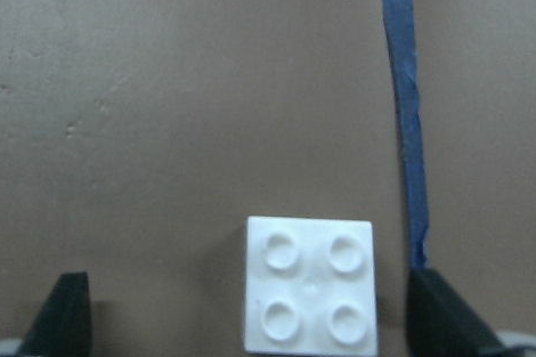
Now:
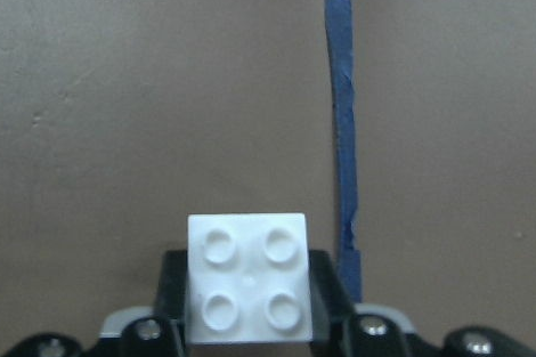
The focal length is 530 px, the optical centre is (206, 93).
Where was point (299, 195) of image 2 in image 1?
[362, 212]
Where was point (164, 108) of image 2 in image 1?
[209, 117]
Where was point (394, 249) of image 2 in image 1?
[472, 273]
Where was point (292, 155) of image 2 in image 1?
[353, 167]
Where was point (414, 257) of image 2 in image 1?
[496, 282]
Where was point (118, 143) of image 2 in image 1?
[158, 155]
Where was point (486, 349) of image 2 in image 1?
on the gripper
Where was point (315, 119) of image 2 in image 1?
[377, 126]
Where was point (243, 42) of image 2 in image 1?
[294, 43]
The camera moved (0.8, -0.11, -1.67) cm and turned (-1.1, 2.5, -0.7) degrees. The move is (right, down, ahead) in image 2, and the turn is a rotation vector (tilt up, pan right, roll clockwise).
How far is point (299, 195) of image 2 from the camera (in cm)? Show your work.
Same point in image 1: (362, 212)
Lens distortion: small
Corrected for the turn = (362, 212) rotated by (1.1, -2.5, 0.7) degrees = (335, 202)
Disparity in x = 335 - 299 = 36 px
Pixels from centre = 335 - 206 = 129 px
Depth = (focal length · move right - pixels from centre · move ahead) / disparity = (530 · 0.8 - 129 · (-1.67)) / 36 = (424 - (-215.43)) / 36 = 639.43 / 36 = 17.8 cm
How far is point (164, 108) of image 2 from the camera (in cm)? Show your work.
Same point in image 1: (209, 117)
Lens distortion: small
Corrected for the turn = (209, 117) rotated by (1.1, -2.5, 0.7) degrees = (186, 107)
Disparity in x = 186 - 164 = 22 px
Pixels from centre = 186 - 206 = -20 px
Depth = (focal length · move right - pixels from centre · move ahead) / disparity = (530 · 0.8 - (-20) · (-1.67)) / 22 = (424 - 33.4) / 22 = 390.6 / 22 = 17.8 cm
